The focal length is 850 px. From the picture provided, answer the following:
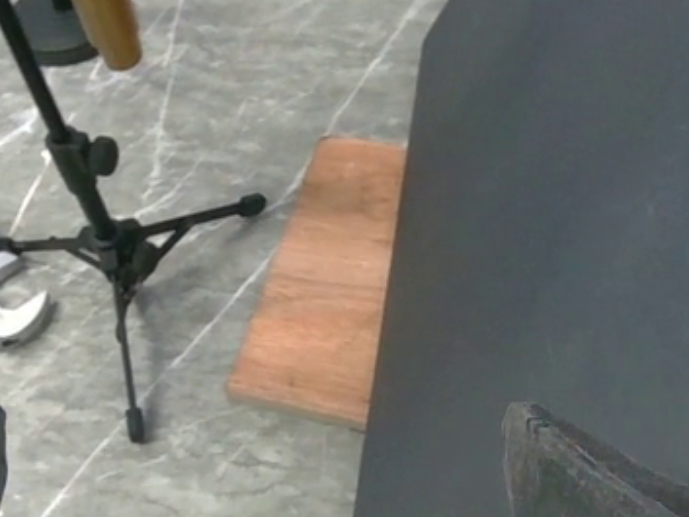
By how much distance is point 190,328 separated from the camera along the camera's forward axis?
564mm

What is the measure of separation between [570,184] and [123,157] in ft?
1.35

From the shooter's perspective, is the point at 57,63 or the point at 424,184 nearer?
the point at 424,184

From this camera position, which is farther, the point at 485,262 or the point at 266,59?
the point at 266,59

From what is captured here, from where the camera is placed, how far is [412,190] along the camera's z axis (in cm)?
55.5

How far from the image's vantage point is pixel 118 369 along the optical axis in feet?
1.80

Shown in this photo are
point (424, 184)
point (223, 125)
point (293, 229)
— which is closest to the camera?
point (424, 184)

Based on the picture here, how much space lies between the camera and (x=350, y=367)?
52.7 cm

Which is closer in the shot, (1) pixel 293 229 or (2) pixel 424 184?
(2) pixel 424 184

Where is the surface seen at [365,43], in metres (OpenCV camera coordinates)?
(0.016, -0.177, 0.716)

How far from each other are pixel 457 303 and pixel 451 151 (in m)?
0.12

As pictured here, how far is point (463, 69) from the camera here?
0.54m

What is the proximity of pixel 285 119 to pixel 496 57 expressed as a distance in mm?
229

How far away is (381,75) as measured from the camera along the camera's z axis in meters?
0.69

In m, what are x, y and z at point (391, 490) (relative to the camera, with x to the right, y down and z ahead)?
(0.022, 0.114, 0.413)

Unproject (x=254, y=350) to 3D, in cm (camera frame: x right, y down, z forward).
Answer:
(-5.8, 5.9, 53.9)

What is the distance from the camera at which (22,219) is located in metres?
0.63

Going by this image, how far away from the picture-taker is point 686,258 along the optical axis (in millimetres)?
259

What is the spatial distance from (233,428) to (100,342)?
11.5cm

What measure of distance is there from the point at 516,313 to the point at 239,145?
1.178ft

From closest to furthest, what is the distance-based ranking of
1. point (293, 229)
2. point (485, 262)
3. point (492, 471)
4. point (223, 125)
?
1. point (492, 471)
2. point (485, 262)
3. point (293, 229)
4. point (223, 125)

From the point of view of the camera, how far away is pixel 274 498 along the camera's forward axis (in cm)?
49.3

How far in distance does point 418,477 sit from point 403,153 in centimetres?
29.9
